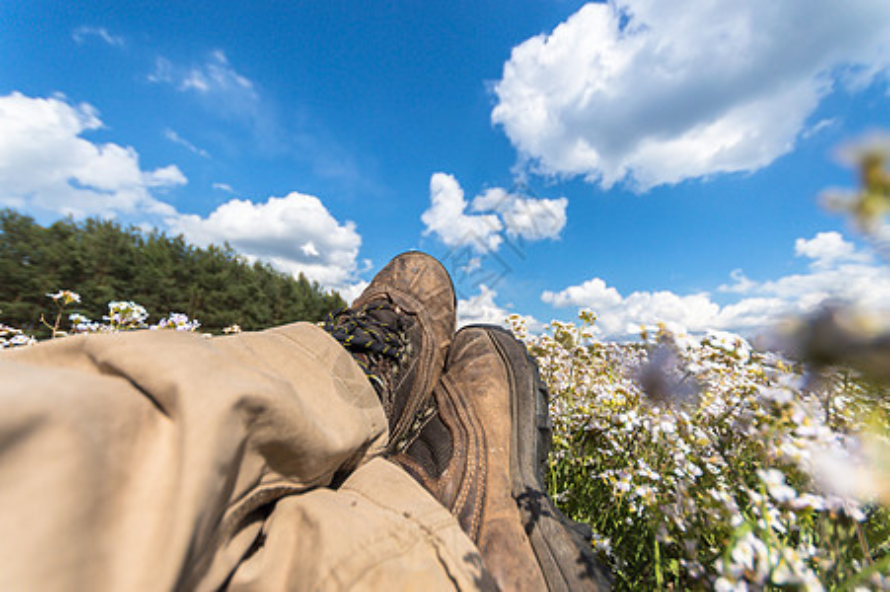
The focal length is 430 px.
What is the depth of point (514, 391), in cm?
44.1
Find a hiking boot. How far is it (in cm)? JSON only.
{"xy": [401, 338], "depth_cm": 44.7}
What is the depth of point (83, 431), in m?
0.187
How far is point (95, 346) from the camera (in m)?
0.214
